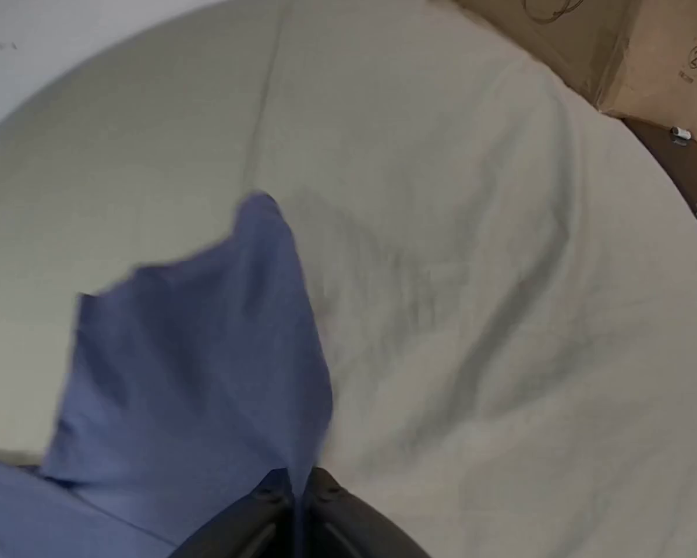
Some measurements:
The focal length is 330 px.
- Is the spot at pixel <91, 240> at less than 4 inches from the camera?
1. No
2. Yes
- 1
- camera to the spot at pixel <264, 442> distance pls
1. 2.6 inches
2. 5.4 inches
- 2
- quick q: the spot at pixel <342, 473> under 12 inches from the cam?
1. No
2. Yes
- 2
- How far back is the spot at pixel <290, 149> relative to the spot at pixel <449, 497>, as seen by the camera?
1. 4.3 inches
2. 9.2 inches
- 1
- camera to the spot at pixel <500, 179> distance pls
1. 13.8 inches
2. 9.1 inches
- 2
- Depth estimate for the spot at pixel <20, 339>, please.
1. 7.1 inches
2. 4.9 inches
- 1
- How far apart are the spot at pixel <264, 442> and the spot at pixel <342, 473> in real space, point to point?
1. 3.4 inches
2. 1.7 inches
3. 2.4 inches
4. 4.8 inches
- 2
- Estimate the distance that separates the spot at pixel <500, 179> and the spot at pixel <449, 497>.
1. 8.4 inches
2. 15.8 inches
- 1
